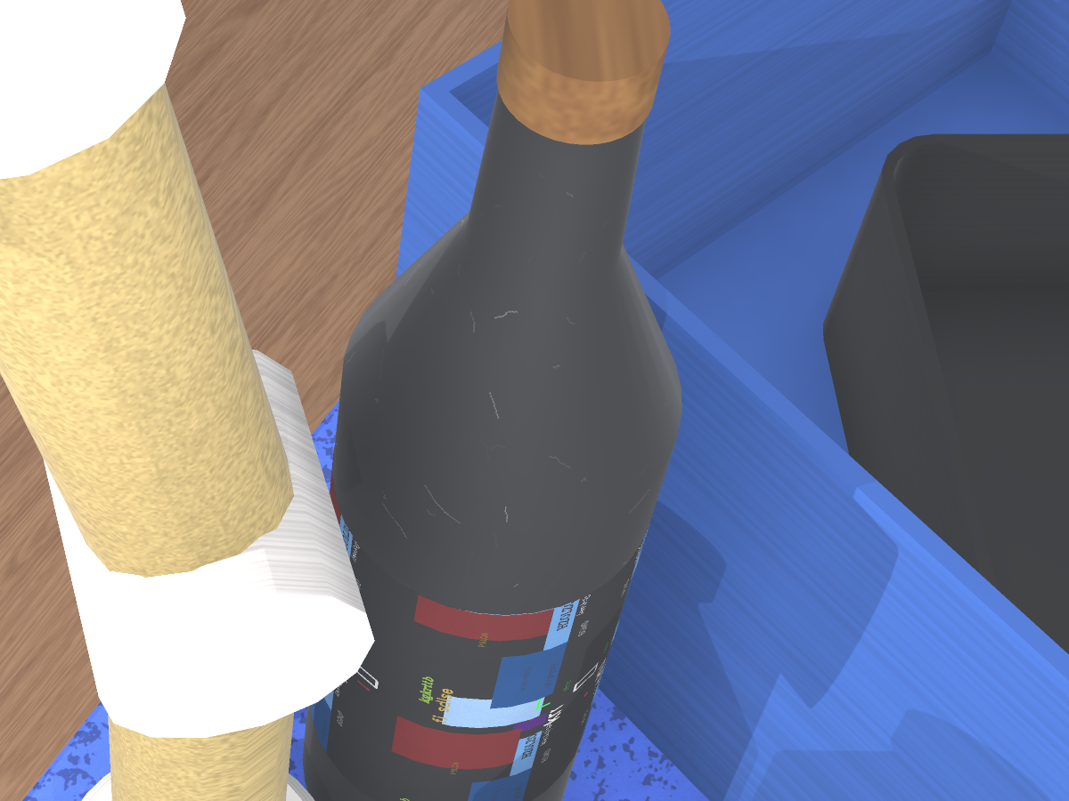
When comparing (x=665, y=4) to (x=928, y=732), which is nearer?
(x=928, y=732)

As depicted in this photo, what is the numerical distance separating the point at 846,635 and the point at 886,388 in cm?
15.3

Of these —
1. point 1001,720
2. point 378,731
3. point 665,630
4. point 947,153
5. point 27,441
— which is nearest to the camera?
point 1001,720

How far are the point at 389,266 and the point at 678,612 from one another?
98.7 cm

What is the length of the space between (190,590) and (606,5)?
13.4cm

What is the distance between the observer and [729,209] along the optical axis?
30.66 inches

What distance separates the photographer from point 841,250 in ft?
2.60

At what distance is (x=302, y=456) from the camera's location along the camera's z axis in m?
0.47

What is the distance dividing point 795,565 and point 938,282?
23.6cm

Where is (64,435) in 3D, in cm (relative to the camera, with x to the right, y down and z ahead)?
(-8.1, 0.6, 40.1)

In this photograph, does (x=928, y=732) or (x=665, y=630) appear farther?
(x=665, y=630)

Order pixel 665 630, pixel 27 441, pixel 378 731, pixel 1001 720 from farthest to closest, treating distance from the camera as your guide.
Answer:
1. pixel 27 441
2. pixel 665 630
3. pixel 378 731
4. pixel 1001 720

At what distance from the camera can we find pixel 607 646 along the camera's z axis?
57.7 cm

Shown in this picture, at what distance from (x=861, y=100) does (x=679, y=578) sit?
9.67 inches

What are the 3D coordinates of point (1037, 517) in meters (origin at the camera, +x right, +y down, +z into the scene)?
(0.159, 0.037, 0.736)

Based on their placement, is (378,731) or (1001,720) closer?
(1001,720)

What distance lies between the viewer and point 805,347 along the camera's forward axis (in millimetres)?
767

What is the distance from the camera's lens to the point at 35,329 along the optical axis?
1.213ft

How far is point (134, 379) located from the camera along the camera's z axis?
0.39m

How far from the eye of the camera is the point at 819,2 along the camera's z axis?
714mm

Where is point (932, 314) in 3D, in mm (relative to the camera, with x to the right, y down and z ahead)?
(133, -29, 778)

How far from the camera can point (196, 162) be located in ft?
5.33

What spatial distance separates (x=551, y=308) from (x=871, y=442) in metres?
0.28
